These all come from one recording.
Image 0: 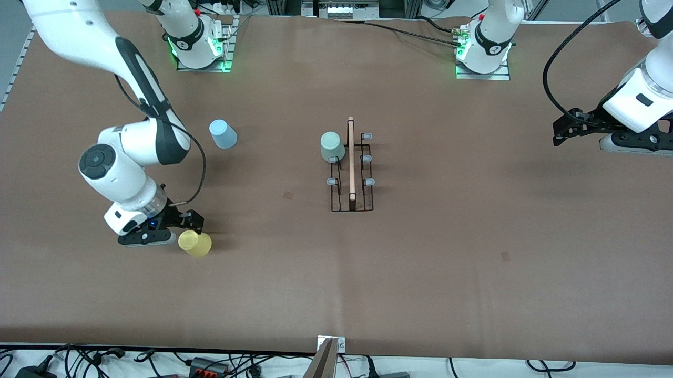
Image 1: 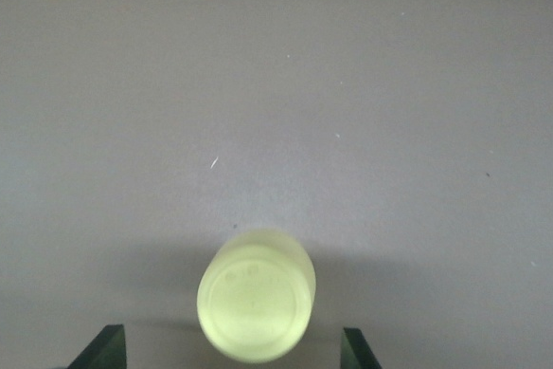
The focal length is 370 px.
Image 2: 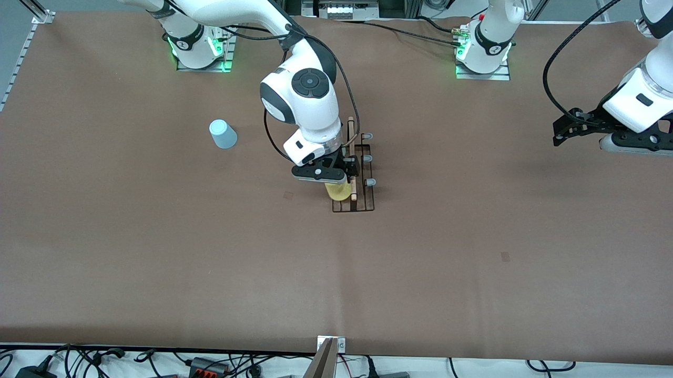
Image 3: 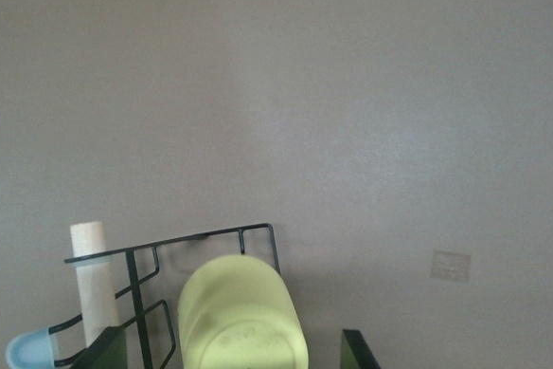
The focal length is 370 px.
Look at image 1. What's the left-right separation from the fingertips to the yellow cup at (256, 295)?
Right: 0.9 centimetres.

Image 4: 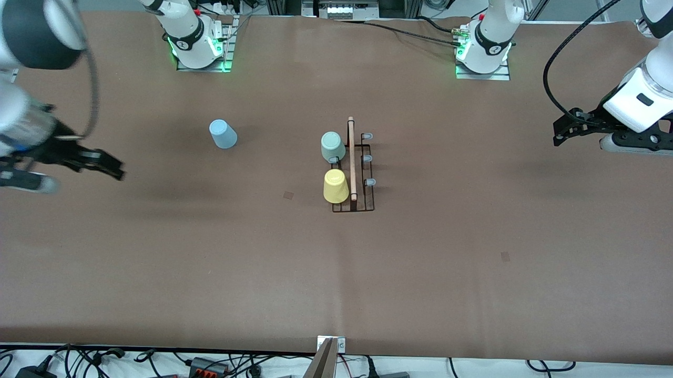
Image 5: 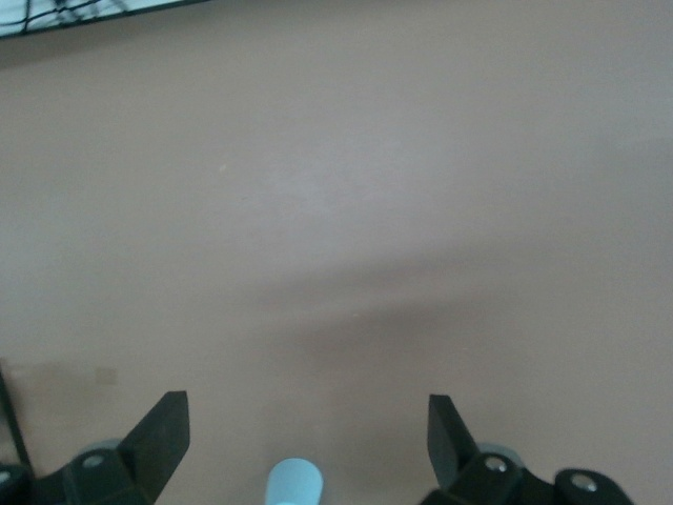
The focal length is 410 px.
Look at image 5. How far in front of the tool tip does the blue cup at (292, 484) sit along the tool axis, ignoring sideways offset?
32.1 centimetres.

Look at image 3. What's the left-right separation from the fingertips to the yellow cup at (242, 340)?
Right: 0.3 centimetres.

